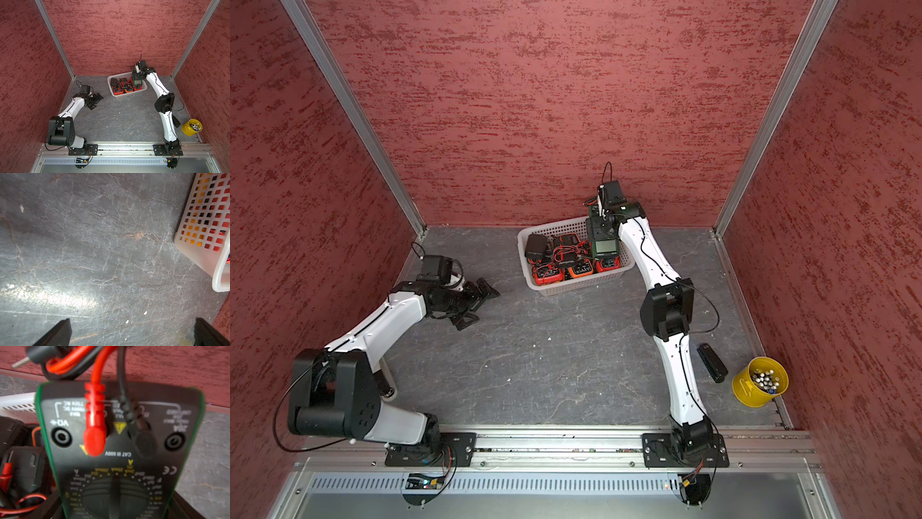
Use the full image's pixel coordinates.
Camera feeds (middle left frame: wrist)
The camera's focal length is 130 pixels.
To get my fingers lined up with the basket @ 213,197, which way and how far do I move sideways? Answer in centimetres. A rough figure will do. right 12 centimetres
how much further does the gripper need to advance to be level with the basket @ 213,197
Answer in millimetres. 141 millimetres
